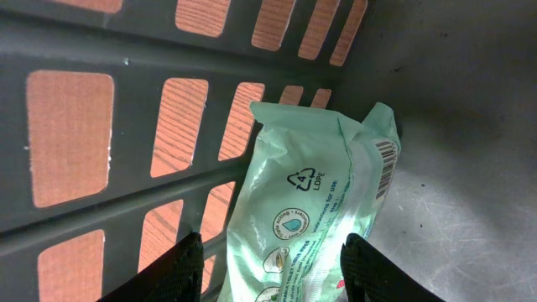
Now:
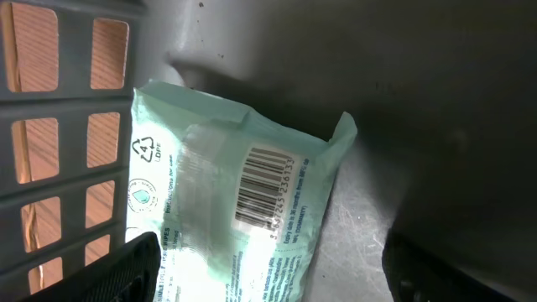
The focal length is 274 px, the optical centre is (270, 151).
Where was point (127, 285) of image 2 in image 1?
on the gripper
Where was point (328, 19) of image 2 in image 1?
out of view
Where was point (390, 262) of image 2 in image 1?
on the gripper
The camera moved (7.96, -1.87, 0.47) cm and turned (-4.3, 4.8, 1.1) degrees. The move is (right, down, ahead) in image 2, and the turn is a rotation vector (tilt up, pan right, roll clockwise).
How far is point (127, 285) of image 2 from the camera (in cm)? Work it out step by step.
Same point in image 1: it moves with the camera, so can't triangulate
Depth ≈ 8.0 cm
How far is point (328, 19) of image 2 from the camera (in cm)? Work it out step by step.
Same point in image 1: out of view, so can't triangulate
Depth ≈ 8.6 cm
